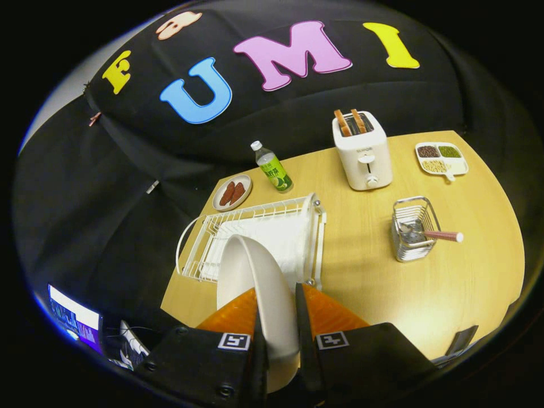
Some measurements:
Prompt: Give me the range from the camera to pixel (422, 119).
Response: I'd estimate 0.506 m.

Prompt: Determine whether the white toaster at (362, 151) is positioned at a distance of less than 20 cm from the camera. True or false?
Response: false

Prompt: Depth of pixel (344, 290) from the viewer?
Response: Looks like 0.313 m.

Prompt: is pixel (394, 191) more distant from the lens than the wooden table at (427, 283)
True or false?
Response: true

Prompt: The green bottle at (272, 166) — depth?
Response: 0.540 m.

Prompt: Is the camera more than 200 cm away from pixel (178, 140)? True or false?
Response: false

